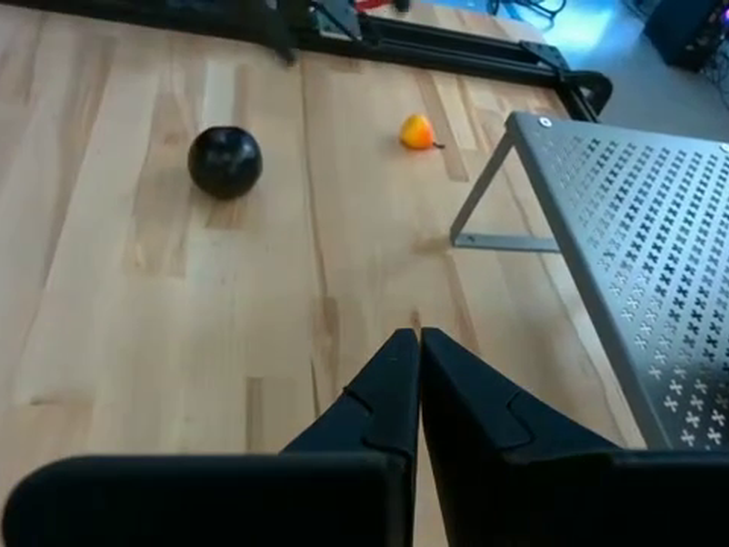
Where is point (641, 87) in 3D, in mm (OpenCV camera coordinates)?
(1534, -1029, 2661)

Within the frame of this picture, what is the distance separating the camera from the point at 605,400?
381 millimetres

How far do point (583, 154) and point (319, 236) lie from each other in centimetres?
21.0

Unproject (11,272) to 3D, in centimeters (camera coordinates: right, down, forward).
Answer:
(-23.5, 0.0, 33.6)

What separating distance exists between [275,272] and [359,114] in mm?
230

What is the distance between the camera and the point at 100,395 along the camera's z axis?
302 millimetres

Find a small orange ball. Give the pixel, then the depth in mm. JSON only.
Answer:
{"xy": [418, 132], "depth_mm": 499}

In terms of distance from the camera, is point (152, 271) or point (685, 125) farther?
point (685, 125)

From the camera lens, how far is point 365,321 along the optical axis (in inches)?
14.76

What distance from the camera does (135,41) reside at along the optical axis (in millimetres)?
516

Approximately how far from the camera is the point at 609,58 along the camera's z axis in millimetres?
2787

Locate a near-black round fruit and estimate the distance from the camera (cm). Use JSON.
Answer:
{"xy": [227, 160], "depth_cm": 38.7}

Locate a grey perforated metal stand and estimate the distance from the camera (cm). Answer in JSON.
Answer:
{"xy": [659, 259], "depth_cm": 28.5}

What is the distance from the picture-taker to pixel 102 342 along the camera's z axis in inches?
12.65

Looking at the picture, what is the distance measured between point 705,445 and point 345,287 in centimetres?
25.0

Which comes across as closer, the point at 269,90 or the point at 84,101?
the point at 84,101

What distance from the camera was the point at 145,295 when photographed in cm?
34.8

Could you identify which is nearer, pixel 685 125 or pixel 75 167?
pixel 75 167

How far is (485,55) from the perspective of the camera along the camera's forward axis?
650 mm

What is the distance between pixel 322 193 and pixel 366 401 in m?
0.385
